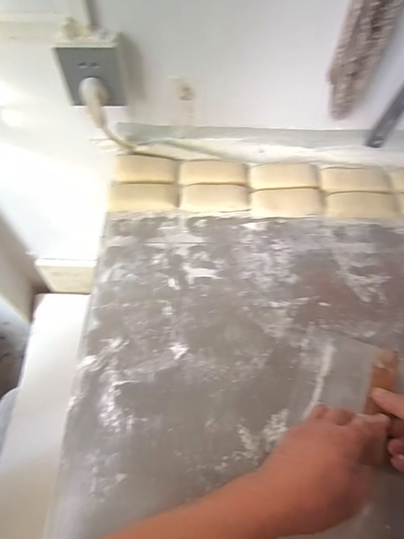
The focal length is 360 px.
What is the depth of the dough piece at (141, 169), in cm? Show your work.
Edge pixels: (113, 168), (178, 169)
True size: about 11.3 cm
Size in the image = sqrt((178 - 113)^2 + (169 - 168)^2) = 65 px
Distance from the camera = focal length * true size / size in the image = 360 * 11.3 / 65 = 62.6 cm
